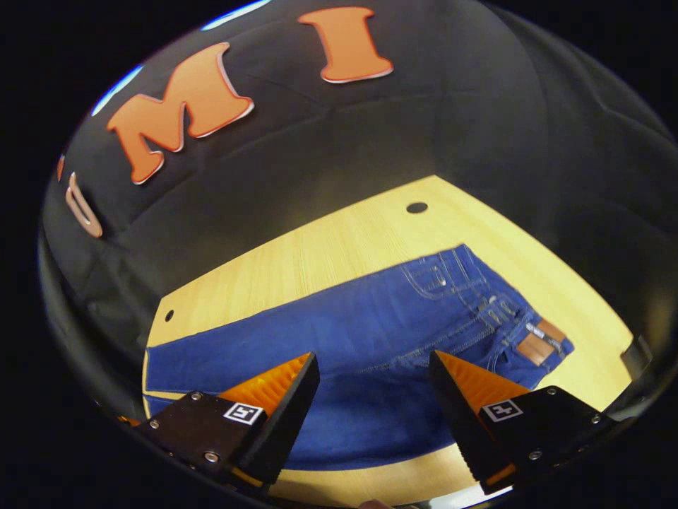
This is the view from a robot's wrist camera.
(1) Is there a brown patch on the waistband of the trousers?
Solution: Yes, there is a brown patch at the waistband.
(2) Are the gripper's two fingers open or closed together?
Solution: The gripper's fingers are open, with a gap between them.
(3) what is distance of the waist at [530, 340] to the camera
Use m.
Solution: 0.177m
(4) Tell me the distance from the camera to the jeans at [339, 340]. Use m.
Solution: 0.326m
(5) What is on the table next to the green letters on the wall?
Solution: The letters are orange, not green; jeans are on the table.
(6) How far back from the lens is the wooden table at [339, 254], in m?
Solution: 0.509m
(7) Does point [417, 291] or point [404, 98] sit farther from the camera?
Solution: point [404, 98]
